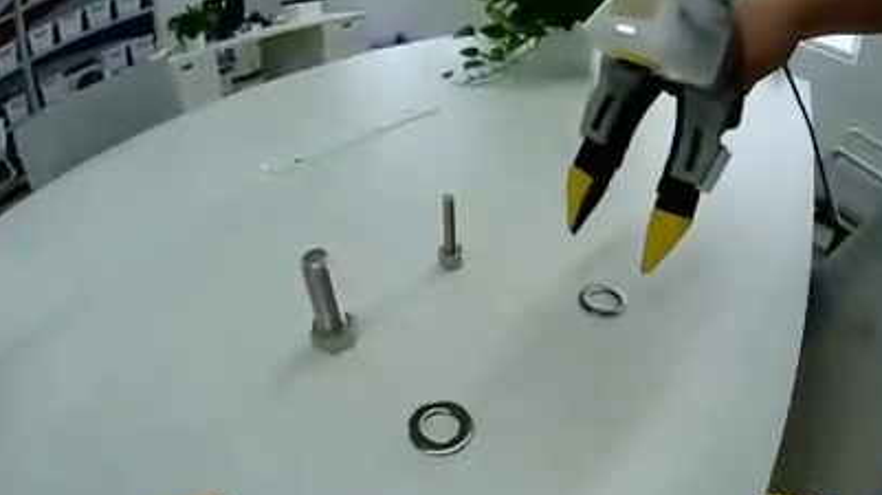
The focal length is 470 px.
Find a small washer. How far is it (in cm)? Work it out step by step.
Location: (425, 414)
Edges: (410, 429), (473, 429)
Size in the image = 473 - 410 = 63 px
Physical size ≈ 3.5 cm
Depth = focal length × physical size / size in the image = 470 × 3.5 / 63 = 26.1 cm
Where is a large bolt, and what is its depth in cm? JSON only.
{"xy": [333, 328], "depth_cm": 28.9}
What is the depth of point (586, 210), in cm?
31.8
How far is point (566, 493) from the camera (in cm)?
21.9
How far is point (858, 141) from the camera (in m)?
1.433
